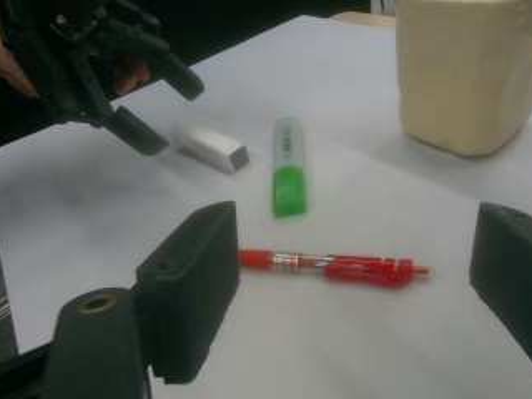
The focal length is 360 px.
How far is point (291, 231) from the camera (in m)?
0.248
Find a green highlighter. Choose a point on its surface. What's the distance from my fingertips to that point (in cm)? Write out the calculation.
Where the fingertips would meet: at (350, 220), depth: about 11.2 cm
Green highlighter: at (290, 177), depth: about 26.9 cm
Ahead = object depth - fingertip depth = 26.9 - 11.2 = 15.7 cm
Right of the fingertips: about -3.2 cm
Down from the fingertips: about -2.3 cm
Distance = sqrt(ahead^2 + right^2 + down^2) = sqrt(15.7^2 + (-3.2)^2 + (-2.3)^2) = 16.2 cm
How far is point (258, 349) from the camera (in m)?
0.189
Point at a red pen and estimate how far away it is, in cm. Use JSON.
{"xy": [389, 271], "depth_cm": 20.0}
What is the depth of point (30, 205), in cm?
32.4
